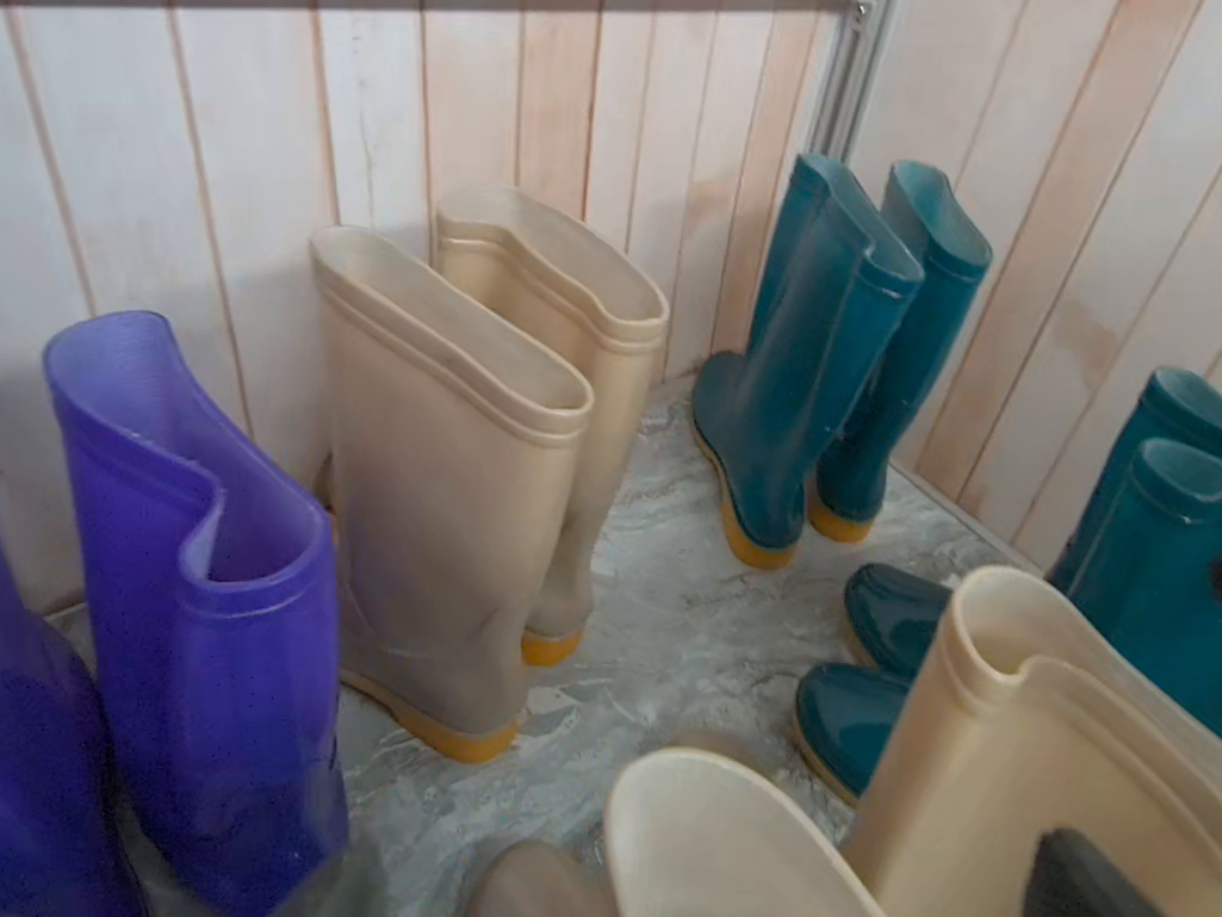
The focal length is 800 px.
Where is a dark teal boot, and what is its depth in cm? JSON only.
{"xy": [842, 276], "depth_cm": 50.7}
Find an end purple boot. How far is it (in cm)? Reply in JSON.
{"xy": [206, 539], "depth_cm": 24.5}
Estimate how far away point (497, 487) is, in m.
0.343
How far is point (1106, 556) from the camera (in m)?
0.402
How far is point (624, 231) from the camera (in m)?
0.696
